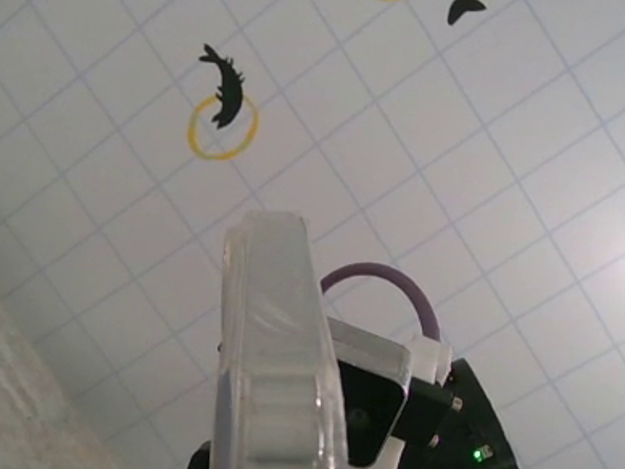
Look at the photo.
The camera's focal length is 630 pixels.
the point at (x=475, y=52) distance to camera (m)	0.671
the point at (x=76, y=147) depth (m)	0.690
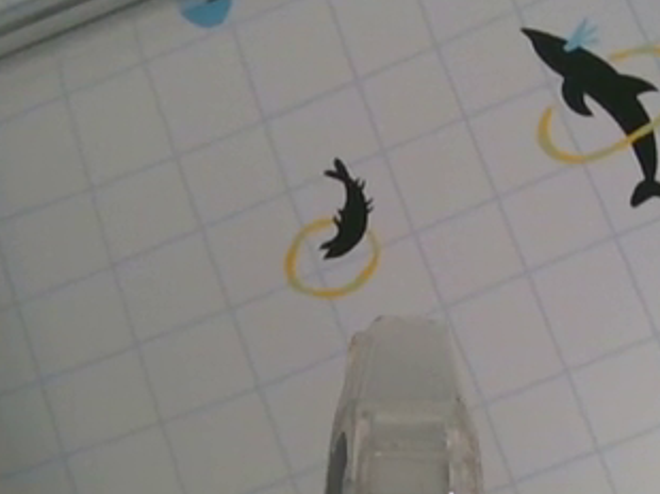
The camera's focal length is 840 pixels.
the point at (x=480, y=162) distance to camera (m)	0.698
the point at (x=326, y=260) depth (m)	0.701
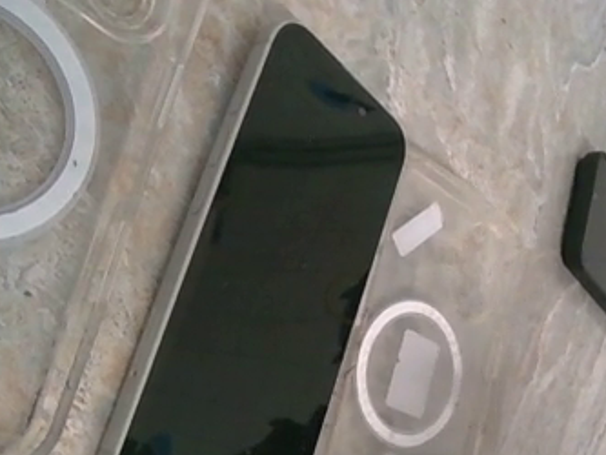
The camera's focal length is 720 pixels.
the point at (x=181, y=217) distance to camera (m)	0.199
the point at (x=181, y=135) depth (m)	0.200
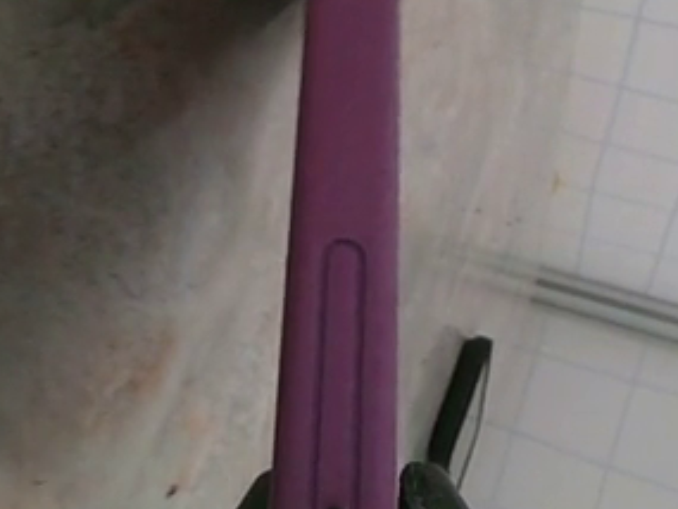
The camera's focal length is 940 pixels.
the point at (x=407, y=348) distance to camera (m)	0.342
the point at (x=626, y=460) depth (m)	0.892
